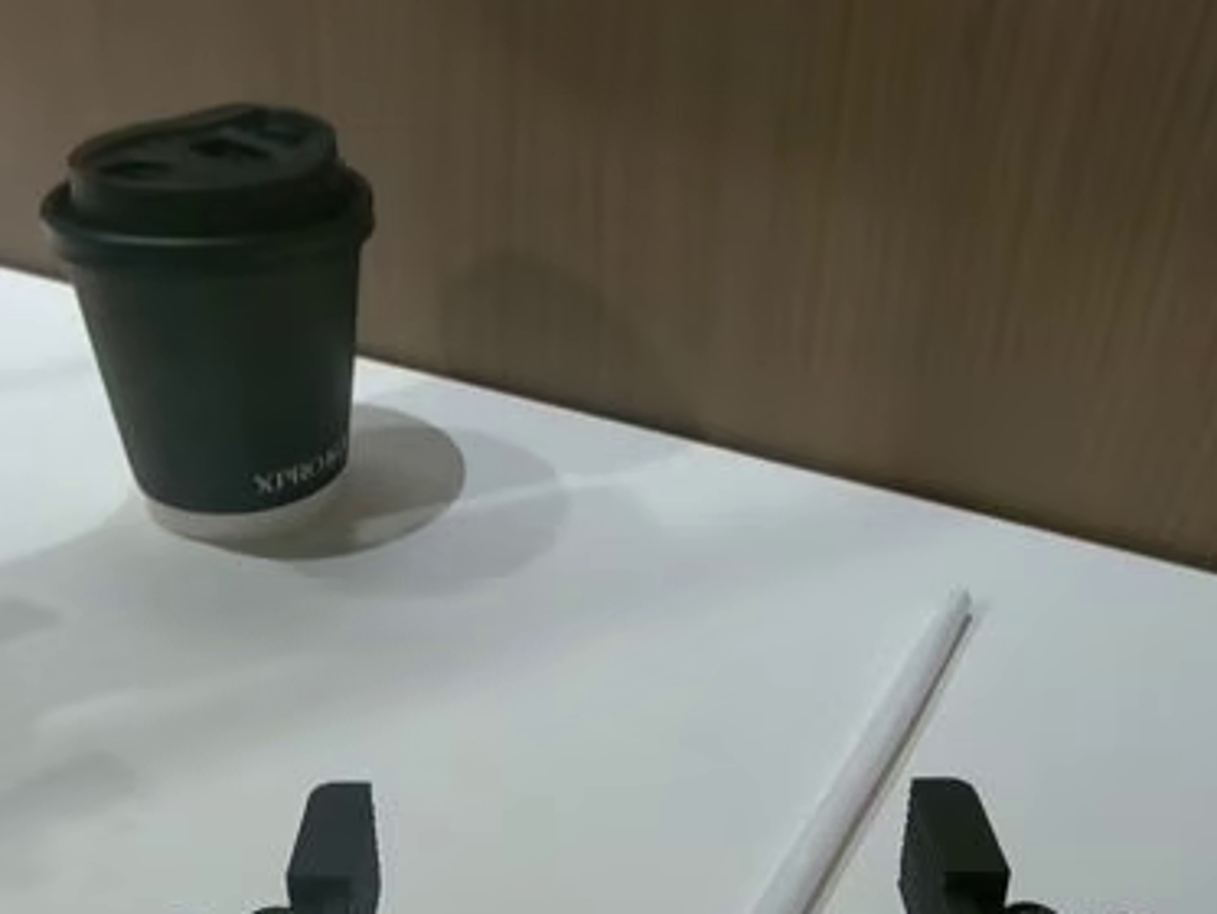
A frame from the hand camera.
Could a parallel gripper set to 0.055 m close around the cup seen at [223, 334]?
no
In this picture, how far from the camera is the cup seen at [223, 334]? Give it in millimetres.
about 332 mm
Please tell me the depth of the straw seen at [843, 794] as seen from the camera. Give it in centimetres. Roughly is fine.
about 30 cm
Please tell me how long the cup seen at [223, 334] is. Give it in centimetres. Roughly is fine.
about 11 cm
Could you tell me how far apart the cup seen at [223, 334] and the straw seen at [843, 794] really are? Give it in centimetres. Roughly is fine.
about 19 cm
